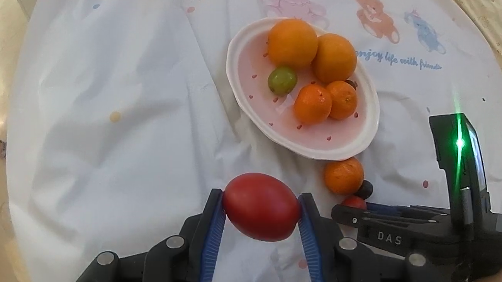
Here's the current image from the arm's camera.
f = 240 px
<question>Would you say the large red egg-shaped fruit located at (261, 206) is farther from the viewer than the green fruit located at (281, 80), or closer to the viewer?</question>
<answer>closer</answer>
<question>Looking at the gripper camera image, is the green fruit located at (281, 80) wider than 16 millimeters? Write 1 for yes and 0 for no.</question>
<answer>1</answer>
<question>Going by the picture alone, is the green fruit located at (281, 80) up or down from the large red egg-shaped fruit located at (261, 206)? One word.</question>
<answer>up</answer>
